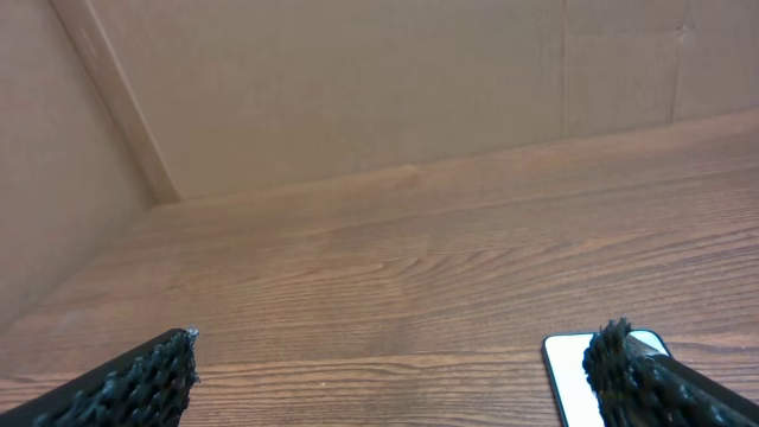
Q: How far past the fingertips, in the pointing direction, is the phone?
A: 13.5 centimeters
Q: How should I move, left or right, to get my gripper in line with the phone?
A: right
